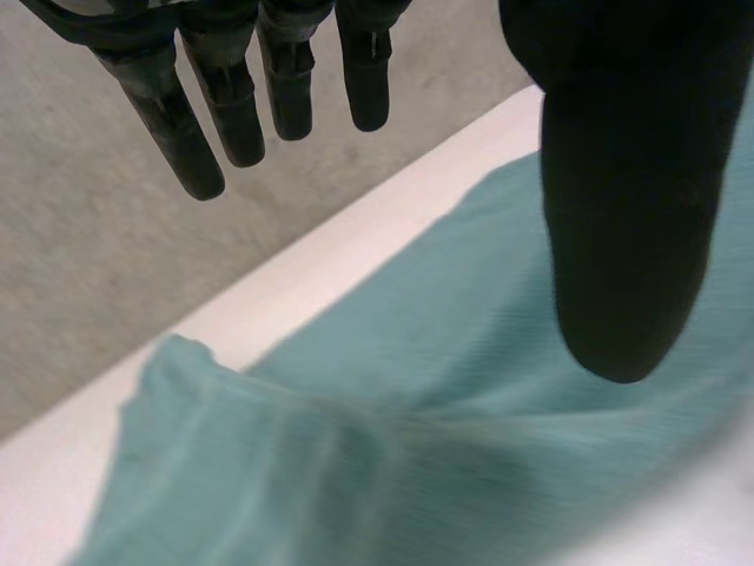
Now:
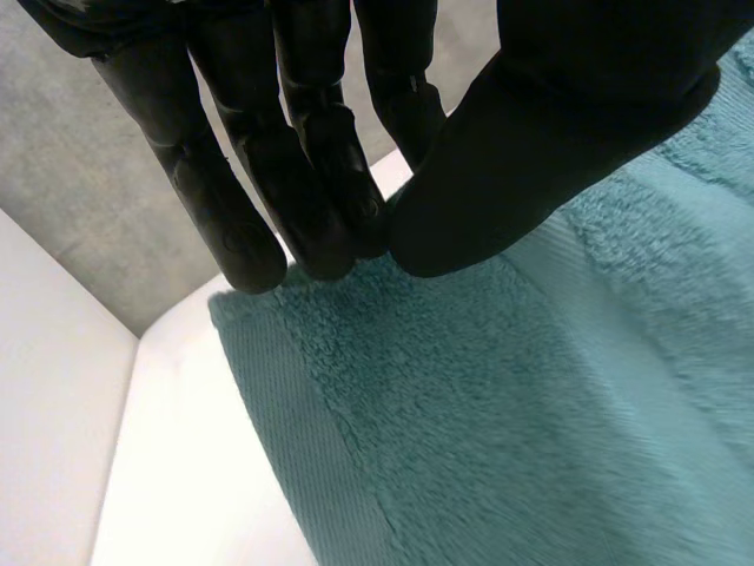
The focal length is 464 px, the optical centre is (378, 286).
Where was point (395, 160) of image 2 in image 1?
[207, 313]
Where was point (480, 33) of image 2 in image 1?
[292, 193]
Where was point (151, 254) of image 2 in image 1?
out of view
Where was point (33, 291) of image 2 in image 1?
out of view
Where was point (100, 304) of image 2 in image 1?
out of view
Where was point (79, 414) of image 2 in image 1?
out of view
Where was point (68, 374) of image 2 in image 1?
out of view
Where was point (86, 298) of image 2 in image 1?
out of view
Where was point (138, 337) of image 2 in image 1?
out of view
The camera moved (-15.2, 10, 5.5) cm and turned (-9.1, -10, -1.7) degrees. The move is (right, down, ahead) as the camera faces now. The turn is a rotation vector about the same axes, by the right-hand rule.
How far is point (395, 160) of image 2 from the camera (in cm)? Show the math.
In image 1: (207, 313)
Lens distortion: small
Without the rotation = (207, 313) rotated by (9.1, 10, 1.7) degrees = (294, 236)
Disparity in x = 294 - 395 = -101 px
Pixels from centre = 294 - 378 = -84 px
Depth = (focal length · move right - pixels from centre · move ahead) / disparity = (464 · (-15.2) - (-84) · 5.5) / (-101) = (-7052.8 - (-462)) / (-101) = -6590.8 / (-101) = 65.3 cm
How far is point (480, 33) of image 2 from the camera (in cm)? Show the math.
In image 1: (292, 193)
Lens distortion: small
Without the rotation = (292, 193) rotated by (9.1, 10, 1.7) degrees = (376, 114)
Disparity in x = 376 - 480 = -104 px
Pixels from centre = 376 - 378 = -2 px
Depth = (focal length · move right - pixels from centre · move ahead) / disparity = (464 · (-15.2) - (-2) · 5.5) / (-104) = (-7052.8 - (-11)) / (-104) = -7041.8 / (-104) = 67.7 cm
